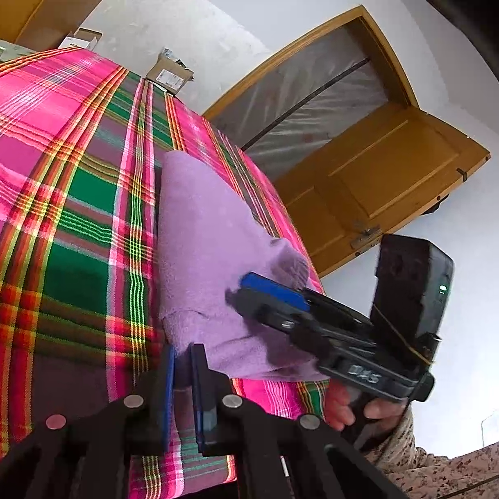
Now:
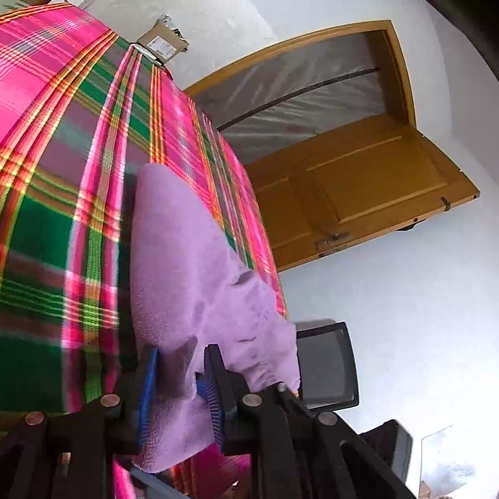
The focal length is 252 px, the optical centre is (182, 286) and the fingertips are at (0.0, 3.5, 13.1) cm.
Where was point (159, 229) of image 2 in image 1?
[184, 194]
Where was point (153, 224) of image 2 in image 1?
[179, 191]
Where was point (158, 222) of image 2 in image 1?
[182, 189]
